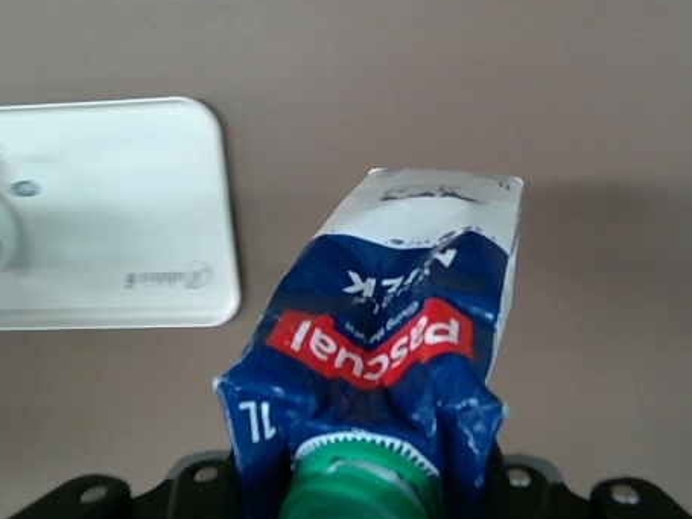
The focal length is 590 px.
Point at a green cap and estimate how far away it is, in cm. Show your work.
Position in the image: (359, 512)
Opposite edges: (282, 509), (438, 509)
Size in pixels = 438 - 282 = 156 px
True size ≈ 2.9 cm
Depth = focal length × true size / size in pixels = 590 × 2.9 / 156 = 11.0 cm
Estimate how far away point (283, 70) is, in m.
0.519
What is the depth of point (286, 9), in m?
0.507
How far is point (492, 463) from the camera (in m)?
0.121
